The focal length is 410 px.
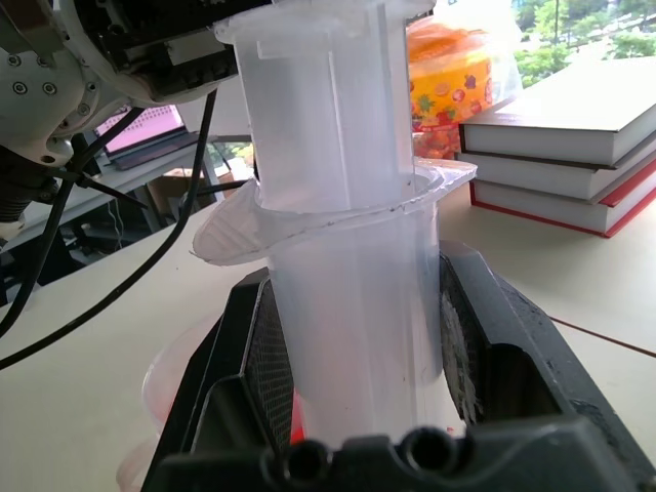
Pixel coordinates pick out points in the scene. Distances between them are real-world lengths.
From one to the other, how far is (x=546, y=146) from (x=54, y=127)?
410 millimetres

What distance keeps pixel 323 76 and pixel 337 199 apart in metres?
0.021

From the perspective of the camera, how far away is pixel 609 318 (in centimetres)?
32.2

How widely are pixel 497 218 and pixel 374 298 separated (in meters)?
0.468

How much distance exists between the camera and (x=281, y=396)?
0.079m

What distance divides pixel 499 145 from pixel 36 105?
0.415 meters

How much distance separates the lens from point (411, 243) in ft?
0.245

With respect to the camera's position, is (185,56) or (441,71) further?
(441,71)

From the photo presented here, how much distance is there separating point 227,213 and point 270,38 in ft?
0.128

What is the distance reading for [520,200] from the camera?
46.5 centimetres

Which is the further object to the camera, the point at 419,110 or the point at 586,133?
the point at 419,110

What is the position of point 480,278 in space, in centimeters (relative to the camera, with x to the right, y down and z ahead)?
(2.9, 0.6, 7.5)

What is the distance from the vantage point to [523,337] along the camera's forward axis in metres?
0.062

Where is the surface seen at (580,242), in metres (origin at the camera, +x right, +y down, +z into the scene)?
(0.270, -0.004, 0.422)

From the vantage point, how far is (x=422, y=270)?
7.9cm

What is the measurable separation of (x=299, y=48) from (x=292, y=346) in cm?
5.8

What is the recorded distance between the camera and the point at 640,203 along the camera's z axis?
1.479 feet

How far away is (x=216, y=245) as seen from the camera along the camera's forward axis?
8.4cm

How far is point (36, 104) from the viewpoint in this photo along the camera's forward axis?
181 millimetres

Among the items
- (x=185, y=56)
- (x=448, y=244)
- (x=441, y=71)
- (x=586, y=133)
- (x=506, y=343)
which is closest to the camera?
(x=506, y=343)

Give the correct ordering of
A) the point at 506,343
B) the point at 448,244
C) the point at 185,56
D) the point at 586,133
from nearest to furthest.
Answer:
the point at 506,343 < the point at 448,244 < the point at 185,56 < the point at 586,133

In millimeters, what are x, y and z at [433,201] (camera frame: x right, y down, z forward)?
(20, -8, 74)
